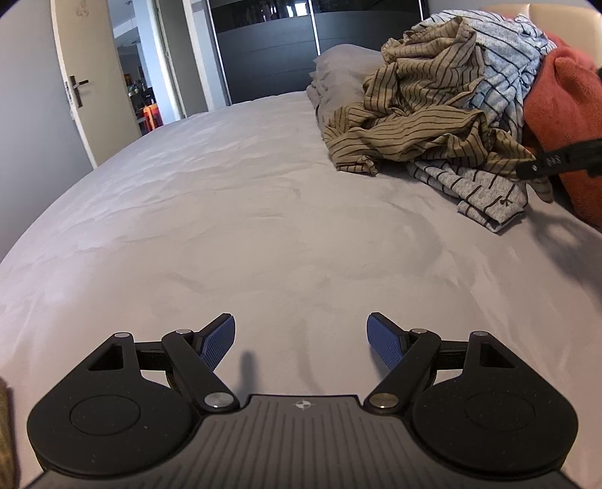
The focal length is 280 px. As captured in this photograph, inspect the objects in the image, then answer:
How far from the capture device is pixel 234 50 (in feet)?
5.875

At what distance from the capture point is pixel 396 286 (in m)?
0.207

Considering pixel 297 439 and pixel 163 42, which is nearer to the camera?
pixel 297 439

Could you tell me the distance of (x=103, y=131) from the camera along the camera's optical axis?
1.573 metres

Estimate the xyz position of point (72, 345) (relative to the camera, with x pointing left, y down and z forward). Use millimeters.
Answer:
(225, 92, 194)

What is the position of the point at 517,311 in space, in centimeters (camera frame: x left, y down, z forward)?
(-16.2, 4.6, 16.4)

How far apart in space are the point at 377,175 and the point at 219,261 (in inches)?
9.13

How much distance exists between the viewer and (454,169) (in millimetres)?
306

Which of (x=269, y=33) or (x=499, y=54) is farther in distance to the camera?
(x=269, y=33)

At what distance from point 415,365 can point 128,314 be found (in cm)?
24.5

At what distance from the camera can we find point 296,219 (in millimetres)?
299

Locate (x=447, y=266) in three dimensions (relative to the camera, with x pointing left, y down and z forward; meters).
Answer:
(-0.121, 0.012, 0.214)

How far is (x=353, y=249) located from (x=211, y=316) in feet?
0.438

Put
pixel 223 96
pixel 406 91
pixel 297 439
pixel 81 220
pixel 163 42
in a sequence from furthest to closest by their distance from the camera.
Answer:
pixel 163 42
pixel 223 96
pixel 81 220
pixel 406 91
pixel 297 439

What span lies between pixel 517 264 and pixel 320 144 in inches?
15.38

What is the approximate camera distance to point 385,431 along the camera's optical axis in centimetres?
4.9

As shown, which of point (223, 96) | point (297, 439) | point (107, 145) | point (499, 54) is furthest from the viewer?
point (223, 96)

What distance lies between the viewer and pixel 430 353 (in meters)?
0.080

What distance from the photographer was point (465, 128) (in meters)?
0.292

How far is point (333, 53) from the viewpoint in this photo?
86.2 centimetres

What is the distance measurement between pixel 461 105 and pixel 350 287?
30.3cm

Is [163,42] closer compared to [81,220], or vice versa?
[81,220]

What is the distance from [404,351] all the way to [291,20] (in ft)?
7.911
